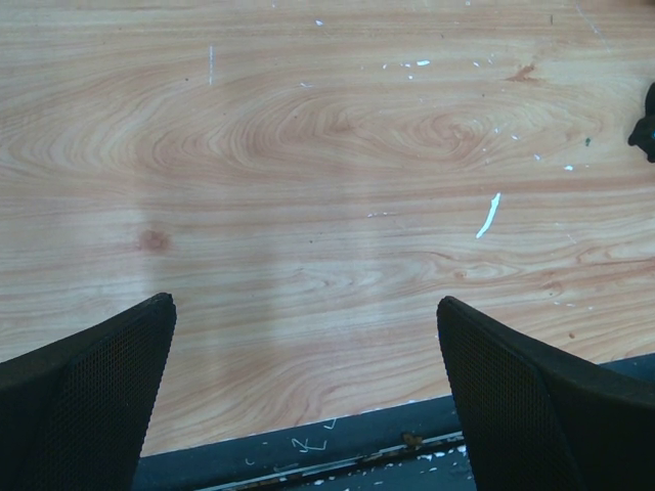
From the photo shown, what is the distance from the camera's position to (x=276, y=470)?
266 millimetres

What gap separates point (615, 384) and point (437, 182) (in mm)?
214

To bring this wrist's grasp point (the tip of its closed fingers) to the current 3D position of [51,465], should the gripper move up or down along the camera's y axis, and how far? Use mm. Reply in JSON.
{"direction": "down", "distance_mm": 20}

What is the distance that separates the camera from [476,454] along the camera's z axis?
0.115 metres

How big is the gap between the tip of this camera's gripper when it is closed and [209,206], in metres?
0.119

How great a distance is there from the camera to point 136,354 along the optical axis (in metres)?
0.115

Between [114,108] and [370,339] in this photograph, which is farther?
[370,339]

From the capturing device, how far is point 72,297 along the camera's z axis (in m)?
0.223

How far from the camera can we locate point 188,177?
242 millimetres

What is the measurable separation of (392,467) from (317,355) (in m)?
0.085

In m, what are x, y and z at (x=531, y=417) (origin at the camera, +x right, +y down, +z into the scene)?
(0.040, 0.034, 0.089)

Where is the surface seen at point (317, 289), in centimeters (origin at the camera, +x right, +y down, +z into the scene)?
(-0.6, 2.6, 25.9)

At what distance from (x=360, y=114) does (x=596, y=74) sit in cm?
18.1

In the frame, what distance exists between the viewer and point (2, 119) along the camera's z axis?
0.217 metres

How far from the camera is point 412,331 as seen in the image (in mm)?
275

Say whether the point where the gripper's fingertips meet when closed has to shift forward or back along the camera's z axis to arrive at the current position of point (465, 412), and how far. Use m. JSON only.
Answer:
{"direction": "back", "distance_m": 0.025}

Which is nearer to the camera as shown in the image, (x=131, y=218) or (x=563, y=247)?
(x=131, y=218)

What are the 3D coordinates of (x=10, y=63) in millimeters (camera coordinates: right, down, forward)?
(-164, -94, 219)

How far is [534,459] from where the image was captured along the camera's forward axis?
0.288 ft

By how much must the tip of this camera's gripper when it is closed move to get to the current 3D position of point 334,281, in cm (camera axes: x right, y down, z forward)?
(1.2, 0.1, 11.3)

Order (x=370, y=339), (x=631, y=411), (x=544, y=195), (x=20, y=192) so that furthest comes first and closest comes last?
(x=544, y=195), (x=370, y=339), (x=20, y=192), (x=631, y=411)

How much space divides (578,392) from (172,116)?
23.0cm

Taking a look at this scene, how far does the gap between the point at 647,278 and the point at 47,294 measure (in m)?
0.388

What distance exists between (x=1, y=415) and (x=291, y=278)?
194mm

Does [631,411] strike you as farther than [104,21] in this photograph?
No

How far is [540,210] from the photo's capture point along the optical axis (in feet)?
0.993

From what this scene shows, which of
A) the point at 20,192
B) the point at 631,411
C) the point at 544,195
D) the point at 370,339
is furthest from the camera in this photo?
the point at 544,195
